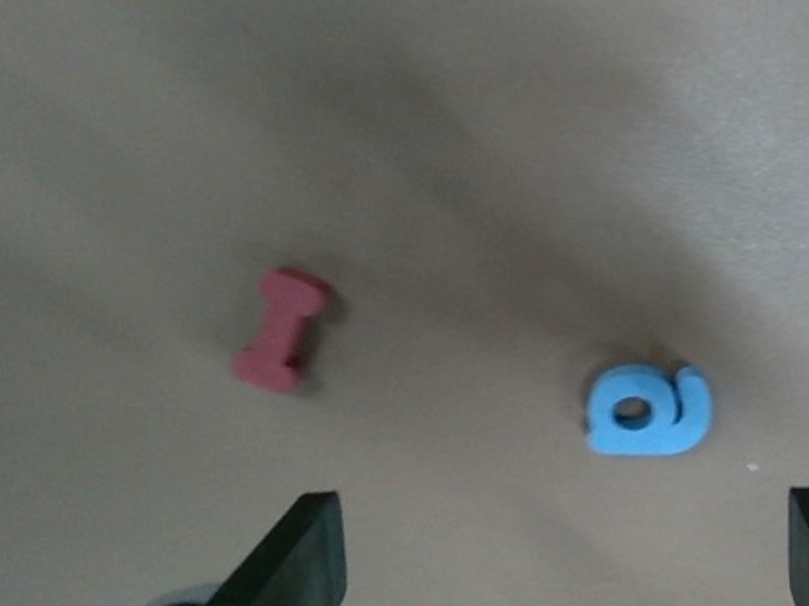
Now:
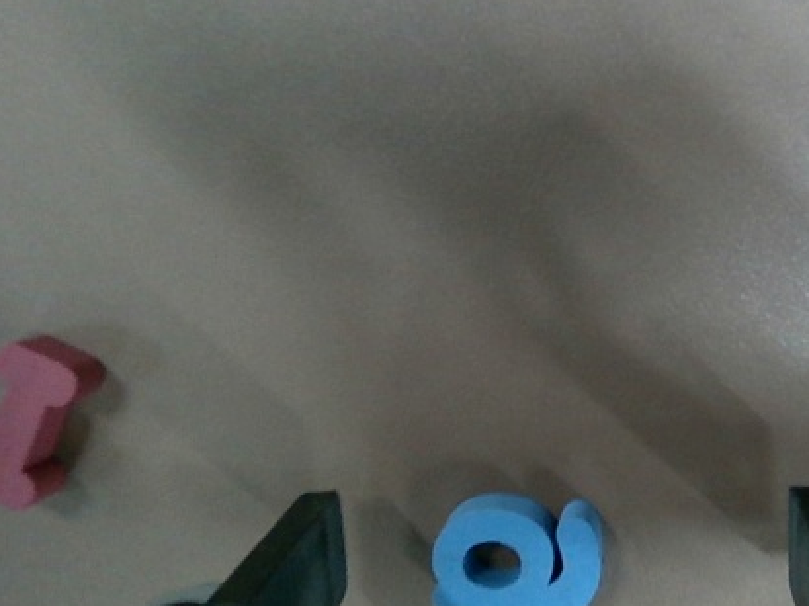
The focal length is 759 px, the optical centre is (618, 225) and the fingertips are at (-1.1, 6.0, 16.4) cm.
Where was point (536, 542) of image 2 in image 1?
[664, 394]
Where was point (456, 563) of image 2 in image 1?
[606, 413]
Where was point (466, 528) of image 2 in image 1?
[612, 389]
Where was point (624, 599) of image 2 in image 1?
[727, 433]
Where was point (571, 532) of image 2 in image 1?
[688, 387]
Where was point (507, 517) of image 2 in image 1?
[641, 378]
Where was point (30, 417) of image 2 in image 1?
[287, 324]
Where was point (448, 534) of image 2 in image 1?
[599, 393]
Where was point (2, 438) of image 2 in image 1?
[268, 340]
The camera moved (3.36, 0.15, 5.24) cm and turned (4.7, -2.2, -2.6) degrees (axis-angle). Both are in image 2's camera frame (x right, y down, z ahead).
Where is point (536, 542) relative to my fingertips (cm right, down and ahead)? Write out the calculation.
Same point in image 1: (664, 394)
Lens distortion: small
With the camera's turn undone = (664, 394) rotated by (-4.7, 2.2, 2.6) degrees = (685, 464)
Shift in x = 685 - 536 = 149 px
Pixels from centre = 685 - 618 = 67 px
Depth = (focal length * move right - pixels from centre * move ahead) / shift = (759 * 3.36 - 67 * 5.24) / 149 = (2550.24 - 351.08) / 149 = 2199.16 / 149 = 14.8 cm
Right of the camera = (x - centre x) * depth / focal length = (536 - 618) * 14.8 / 759 = -1.6 cm
Down from the camera = (y - centre y) * depth / focal length = (542 - 225) * 14.8 / 759 = 6.2 cm
Offset = (right, down, depth) - fingertips = (-1.6, 6.2, 14.8) - (-1.1, 6.0, 16.4) = (-0.5, 0.2, -1.6) cm
Would the fingertips close on that exact spot? yes
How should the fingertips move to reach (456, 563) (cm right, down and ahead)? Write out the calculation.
Same point in image 1: (606, 413)
Lens distortion: small
With the camera's turn undone = (606, 413) rotated by (-4.7, 2.2, 2.6) degrees = (625, 480)
Shift in x = 625 - 456 = 169 px
Pixels from centre = 625 - 618 = 7 px
Depth = (focal length * move right - pixels from centre * move ahead) / shift = (759 * 3.36 - 7 * 5.24) / 169 = (2550.24 - 36.68) / 169 = 2513.56 / 169 = 14.9 cm
Right of the camera = (x - centre x) * depth / focal length = (456 - 618) * 14.9 / 759 = -3.2 cm
Down from the camera = (y - centre y) * depth / focal length = (563 - 225) * 14.9 / 759 = 6.6 cm
Offset = (right, down, depth) - fingertips = (-3.2, 6.6, 14.9) - (-1.1, 6.0, 16.4) = (-2.1, 0.6, -1.5) cm
Would the fingertips close on that exact spot? maybe
